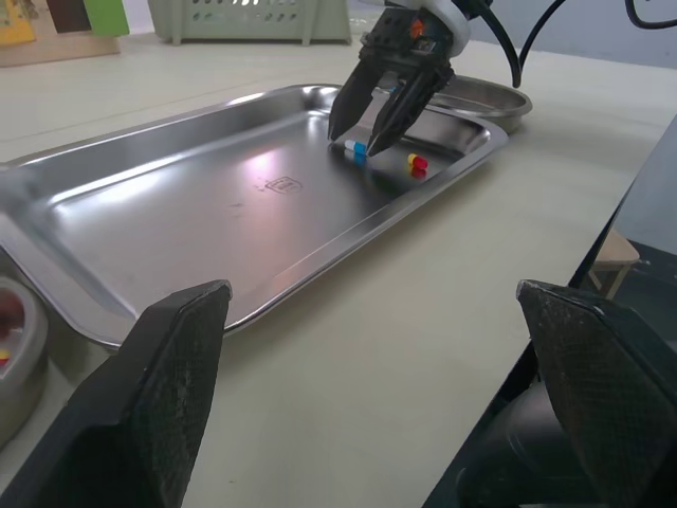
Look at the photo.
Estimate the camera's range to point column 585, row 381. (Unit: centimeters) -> 7.5
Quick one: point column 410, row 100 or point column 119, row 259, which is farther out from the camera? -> point column 410, row 100
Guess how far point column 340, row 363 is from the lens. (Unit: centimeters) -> 15.9
